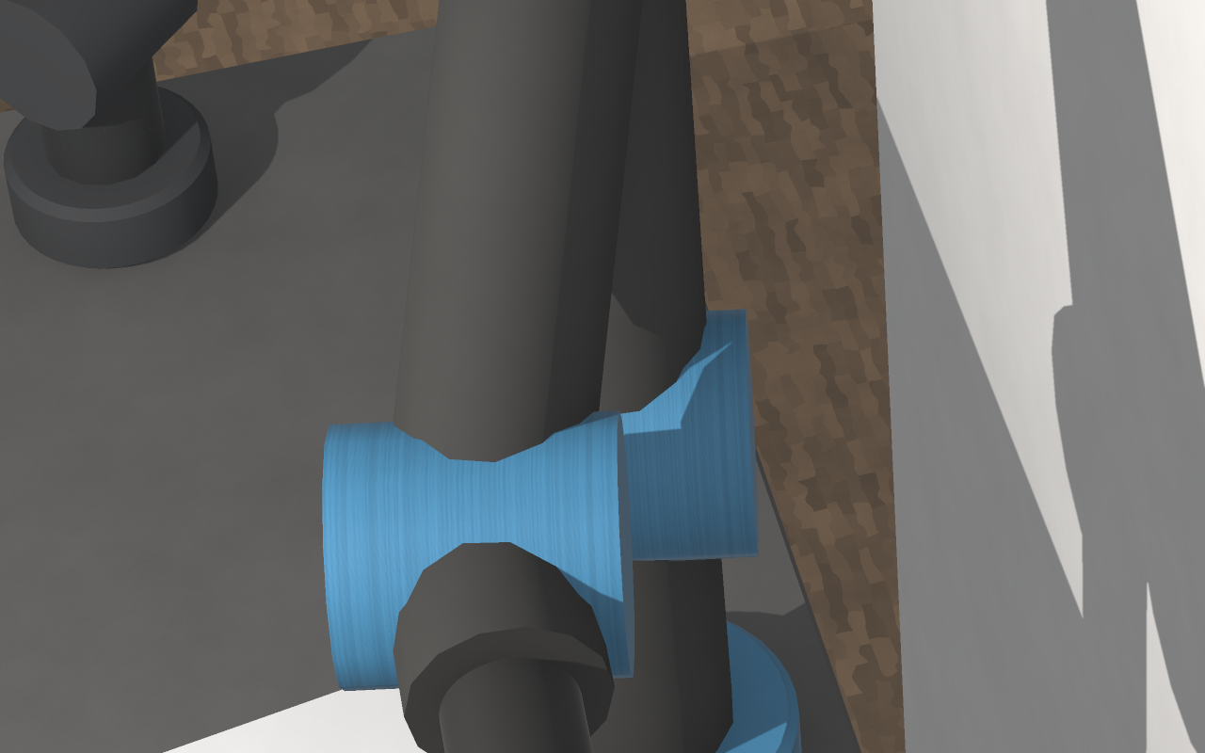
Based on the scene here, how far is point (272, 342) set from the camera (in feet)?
7.467

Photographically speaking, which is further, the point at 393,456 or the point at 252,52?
the point at 252,52

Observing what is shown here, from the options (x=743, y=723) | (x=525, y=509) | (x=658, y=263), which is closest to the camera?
(x=525, y=509)

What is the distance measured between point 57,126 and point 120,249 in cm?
6.8

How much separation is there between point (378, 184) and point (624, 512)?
54.9cm

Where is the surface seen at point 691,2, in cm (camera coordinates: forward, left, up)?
(345.8, -5.7, 23.8)

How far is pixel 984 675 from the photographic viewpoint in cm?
254.9

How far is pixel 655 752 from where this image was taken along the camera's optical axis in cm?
203.2

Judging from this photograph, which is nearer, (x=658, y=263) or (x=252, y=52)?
(x=658, y=263)

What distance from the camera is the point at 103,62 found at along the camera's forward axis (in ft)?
7.322

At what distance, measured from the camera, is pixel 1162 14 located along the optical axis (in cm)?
189.9

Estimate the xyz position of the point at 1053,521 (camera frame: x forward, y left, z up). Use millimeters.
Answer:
(2296, -191, -62)

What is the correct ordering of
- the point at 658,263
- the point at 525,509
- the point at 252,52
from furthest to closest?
the point at 252,52 → the point at 658,263 → the point at 525,509

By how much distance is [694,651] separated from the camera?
6.578ft

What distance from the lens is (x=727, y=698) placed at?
6.713 ft

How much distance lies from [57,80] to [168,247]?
0.105 metres

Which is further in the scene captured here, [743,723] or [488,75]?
[743,723]

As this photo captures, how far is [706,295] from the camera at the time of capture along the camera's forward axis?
10.719 feet

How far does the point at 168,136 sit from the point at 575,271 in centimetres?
55.4

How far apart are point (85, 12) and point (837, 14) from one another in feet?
4.162

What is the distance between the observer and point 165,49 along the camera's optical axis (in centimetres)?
346.1

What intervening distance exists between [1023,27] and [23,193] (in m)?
0.446

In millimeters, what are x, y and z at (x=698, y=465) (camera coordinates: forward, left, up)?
(1918, -34, -31)
